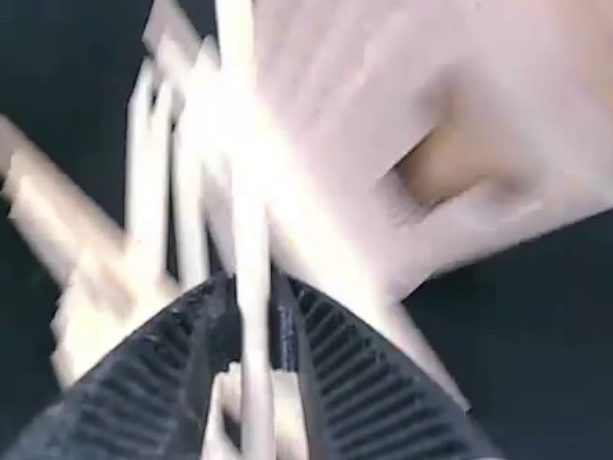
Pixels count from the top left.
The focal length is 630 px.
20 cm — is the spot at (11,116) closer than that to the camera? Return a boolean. false
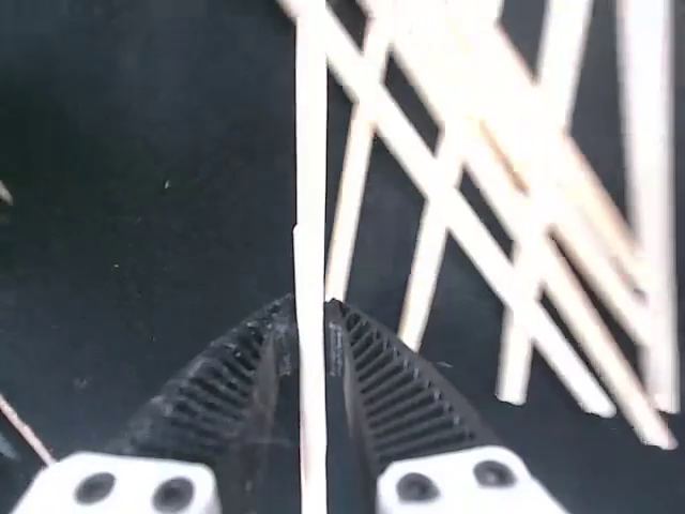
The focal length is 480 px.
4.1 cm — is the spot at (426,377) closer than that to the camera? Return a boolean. false
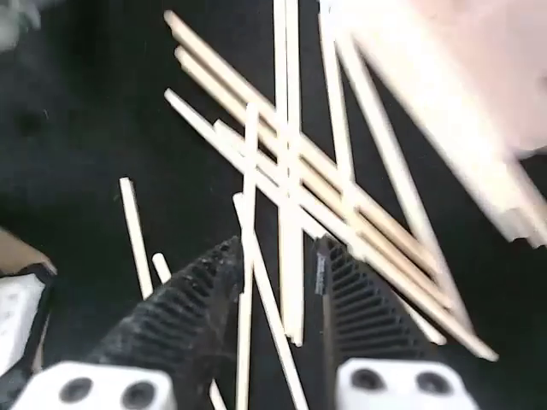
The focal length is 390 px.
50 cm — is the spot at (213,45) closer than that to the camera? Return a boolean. true
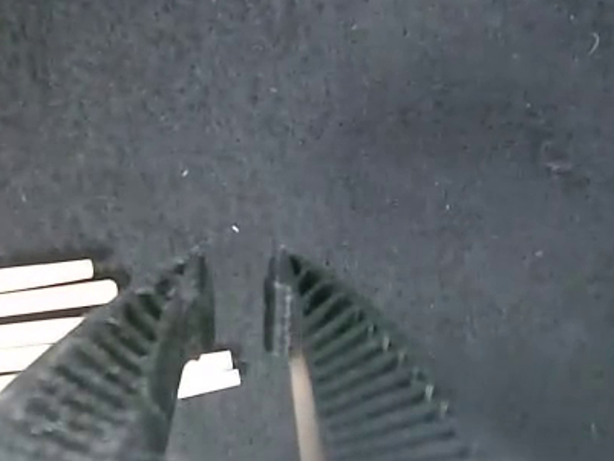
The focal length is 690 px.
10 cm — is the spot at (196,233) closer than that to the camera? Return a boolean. false
